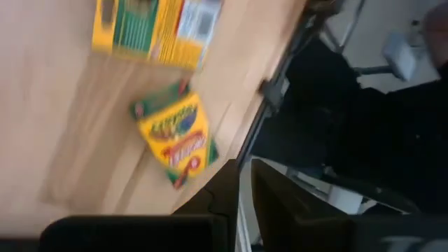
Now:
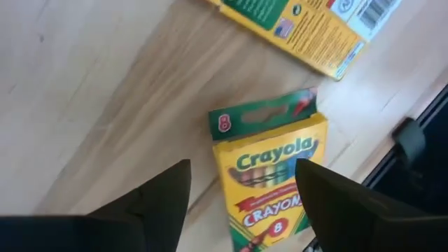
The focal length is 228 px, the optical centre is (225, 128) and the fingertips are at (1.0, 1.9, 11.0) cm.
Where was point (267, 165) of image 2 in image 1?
[171, 126]
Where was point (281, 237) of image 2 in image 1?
[199, 169]
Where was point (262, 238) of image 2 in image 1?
[187, 172]
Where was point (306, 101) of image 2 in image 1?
[184, 87]
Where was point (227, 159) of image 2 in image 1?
[145, 128]
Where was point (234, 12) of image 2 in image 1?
[122, 55]
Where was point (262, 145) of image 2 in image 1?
[163, 115]
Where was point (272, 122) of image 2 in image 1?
[166, 102]
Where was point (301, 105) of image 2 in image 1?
[180, 90]
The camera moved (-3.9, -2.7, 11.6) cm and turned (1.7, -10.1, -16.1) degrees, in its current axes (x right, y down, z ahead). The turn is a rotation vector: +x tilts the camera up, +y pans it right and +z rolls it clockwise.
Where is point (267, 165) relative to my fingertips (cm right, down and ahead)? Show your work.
Same point in image 1: (171, 126)
Lens distortion: small
Without the rotation = (171, 126) rotated by (-1.7, 10.1, 16.1) degrees = (213, 124)
Disparity in x = 213 − 267 = -54 px
Pixels from centre = 213 − 225 = -12 px
Depth = (focal length × move right − pixels from centre × move ahead) / disparity = (228 × (-3.9) − (-12) × 11.6) / (-54) = (-889.2 − (-139.2)) / (-54) = -750 / (-54) = 13.9 cm
Right of the camera = (x − centre x) × depth / focal length = (267 − 225) × 13.9 / 228 = 2.6 cm
Down from the camera = (y − centre y) × depth / focal length = (165 − 128) × 13.9 / 228 = 2.3 cm
From the fingertips = (right, down, depth) − fingertips = (2.6, 2.3, 13.9) − (1.0, 1.9, 11.0) = (1.6, 0.4, 2.9) cm
Between the fingers? no
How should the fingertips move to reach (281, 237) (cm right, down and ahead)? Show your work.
Same point in image 1: (199, 169)
Lens distortion: small
Without the rotation = (199, 169) rotated by (-1.7, 10.1, 16.1) degrees = (228, 172)
Disparity in y = 172 − 237 = -65 px
Pixels from centre = 172 − 128 = 44 px
Depth = (focal length × move down − pixels from centre × move ahead) / disparity = (228 × (-2.7) − 44 × 11.6) / (-65) = (-615.6 − 510.4) / (-65) = -1126 / (-65) = 17.3 cm
Right of the camera = (x − centre x) × depth / focal length = (281 − 225) × 17.3 / 228 = 4.2 cm
Down from the camera = (y − centre y) × depth / focal length = (237 − 128) × 17.3 / 228 = 8.3 cm
From the fingertips = (right, down, depth) − fingertips = (4.2, 8.3, 17.3) − (1.0, 1.9, 11.0) = (3.2, 6.4, 6.3) cm
Between the fingers? no
